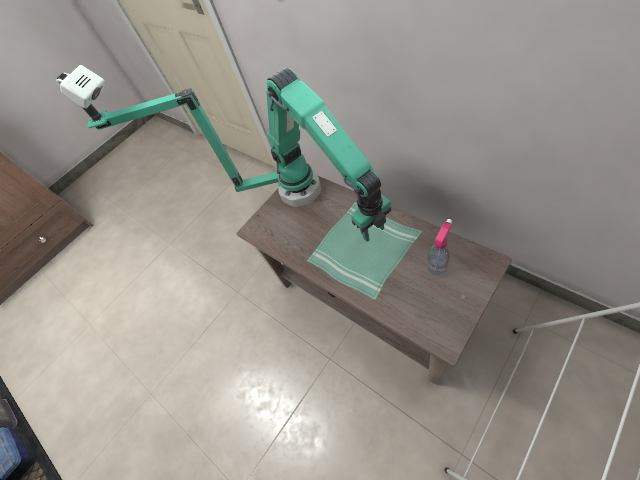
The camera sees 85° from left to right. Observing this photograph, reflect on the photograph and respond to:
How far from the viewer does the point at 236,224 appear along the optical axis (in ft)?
6.788

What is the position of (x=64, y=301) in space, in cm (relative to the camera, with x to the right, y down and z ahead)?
(-147.4, 35.5, 201.2)

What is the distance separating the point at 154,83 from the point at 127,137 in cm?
60.4

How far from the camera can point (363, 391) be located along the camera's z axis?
1.436m

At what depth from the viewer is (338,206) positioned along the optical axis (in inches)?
53.02

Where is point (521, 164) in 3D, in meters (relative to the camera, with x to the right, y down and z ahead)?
(0.646, -0.242, 1.117)

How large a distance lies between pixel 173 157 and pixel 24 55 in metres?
0.991

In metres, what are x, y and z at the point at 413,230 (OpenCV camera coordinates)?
(0.327, -0.033, 1.220)

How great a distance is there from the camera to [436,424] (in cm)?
132.3

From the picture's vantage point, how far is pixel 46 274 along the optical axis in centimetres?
215.7

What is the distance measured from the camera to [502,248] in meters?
1.487

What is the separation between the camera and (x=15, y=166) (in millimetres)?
1835

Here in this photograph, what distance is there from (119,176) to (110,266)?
2.631ft

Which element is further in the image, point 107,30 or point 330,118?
point 107,30

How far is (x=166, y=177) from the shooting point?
2434 mm

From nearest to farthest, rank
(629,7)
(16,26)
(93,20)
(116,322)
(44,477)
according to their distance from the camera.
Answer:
(629,7), (44,477), (116,322), (16,26), (93,20)

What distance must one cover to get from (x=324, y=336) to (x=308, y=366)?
0.148 m

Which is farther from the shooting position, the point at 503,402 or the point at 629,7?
the point at 503,402

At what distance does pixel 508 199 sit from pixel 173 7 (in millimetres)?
1694

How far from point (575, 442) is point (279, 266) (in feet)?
4.211

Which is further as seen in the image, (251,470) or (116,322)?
(116,322)

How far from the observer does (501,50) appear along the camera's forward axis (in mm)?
897

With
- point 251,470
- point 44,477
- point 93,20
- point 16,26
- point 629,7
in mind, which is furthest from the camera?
point 93,20
